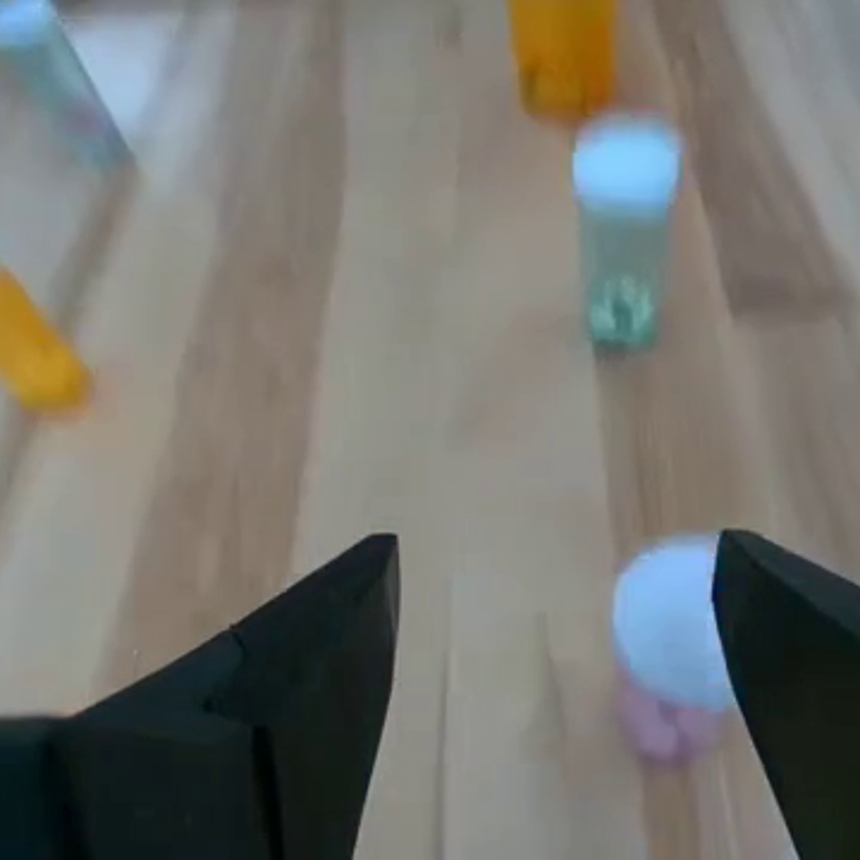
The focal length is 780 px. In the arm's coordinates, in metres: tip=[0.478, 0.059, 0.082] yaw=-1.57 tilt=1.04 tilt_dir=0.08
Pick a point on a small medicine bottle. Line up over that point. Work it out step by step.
Small medicine bottle: at (674, 643)
Spot straight below the gripper: (590, 748)
Gap right in the image ≈ 0.016 m
Gap up in the image ≈ -0.002 m
Image right, in the arm's axes = (cos(yaw), sin(yaw)) = (cos(-1.57), sin(-1.57)) = (0.001, -1.000)
Image up, in the arm's axes = (-sin(yaw), cos(yaw)) = (1.000, 0.001)
Move = gap right × image right + gap up × image up = 0.016 × (0.001, -1.000) + (-0.002) × (1.000, 0.001) = (-0.002, -0.016) m
Goal = tip + move = (0.478, 0.059) + (-0.002, -0.016) = (0.476, 0.043) m
Distance to move = √((-0.002)² + (-0.016)²) = 0.016 m
Lined up before moving (within 0.02 m)? 0.016 < 0.02, so yes
